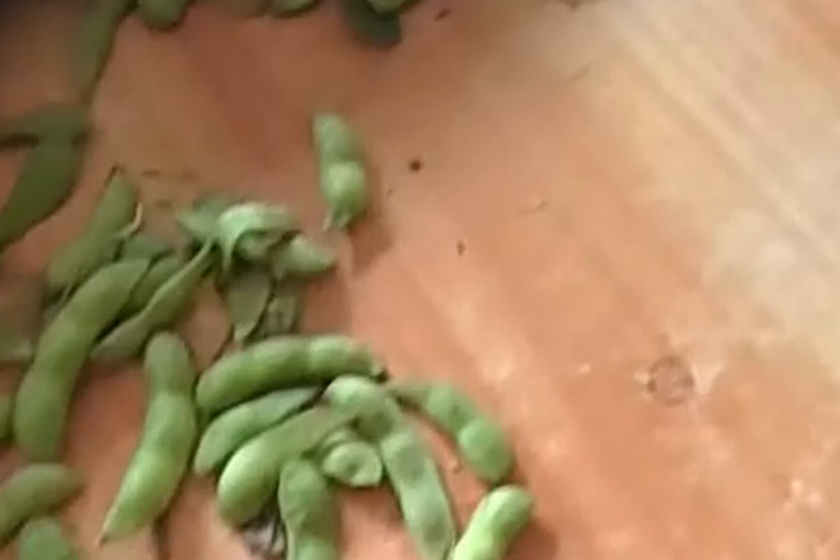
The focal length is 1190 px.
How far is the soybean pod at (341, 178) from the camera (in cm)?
33.8
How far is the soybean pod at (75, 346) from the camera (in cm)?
30.5
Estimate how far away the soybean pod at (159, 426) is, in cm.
29.6
